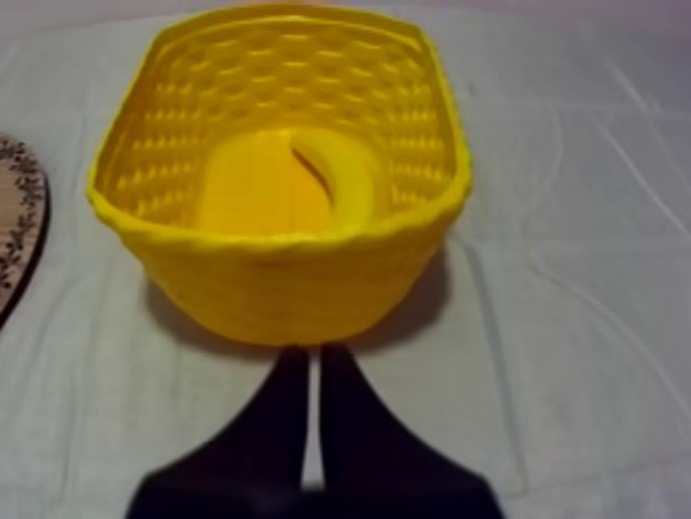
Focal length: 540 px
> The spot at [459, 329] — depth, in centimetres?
Estimated at 30.2 cm.
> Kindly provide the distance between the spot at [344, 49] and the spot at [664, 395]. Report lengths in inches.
My estimate is 12.3 in.
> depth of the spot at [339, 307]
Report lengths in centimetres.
It's about 24.7 cm away.
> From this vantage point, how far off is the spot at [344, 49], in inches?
It's about 14.2 in away.
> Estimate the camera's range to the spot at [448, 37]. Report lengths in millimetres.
Looks like 527 mm.
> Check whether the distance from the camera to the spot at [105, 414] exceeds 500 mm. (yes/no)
no
